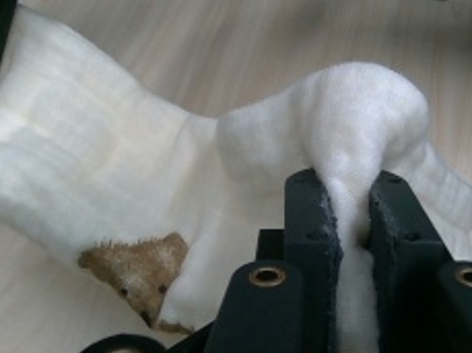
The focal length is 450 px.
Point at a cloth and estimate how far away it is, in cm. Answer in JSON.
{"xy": [66, 153], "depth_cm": 13.3}
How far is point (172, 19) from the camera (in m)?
0.29
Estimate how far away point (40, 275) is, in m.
0.20
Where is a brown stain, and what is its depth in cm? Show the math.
Position in the image: (137, 267)
Edges: (116, 291), (164, 235)
Apparent span = √((164 − 116)² + (291 − 235)²) = 74 px
Real span ≈ 1.9 cm
Distance from the camera = focal length × real span ÷ apparent span = 450 × 1.9 ÷ 74 = 11.6 cm
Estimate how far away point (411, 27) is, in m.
0.31
